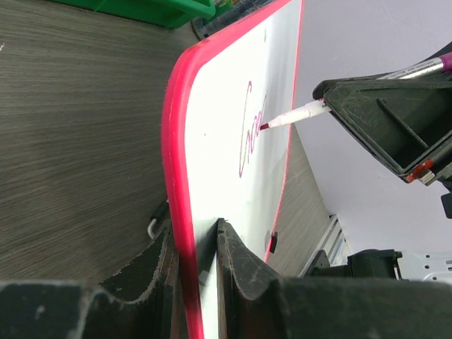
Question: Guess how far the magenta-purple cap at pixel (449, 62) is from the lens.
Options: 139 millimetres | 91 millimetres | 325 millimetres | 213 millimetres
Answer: 213 millimetres

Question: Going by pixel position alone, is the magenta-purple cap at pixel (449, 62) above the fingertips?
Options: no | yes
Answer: yes

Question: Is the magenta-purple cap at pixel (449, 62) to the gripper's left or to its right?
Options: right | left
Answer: right

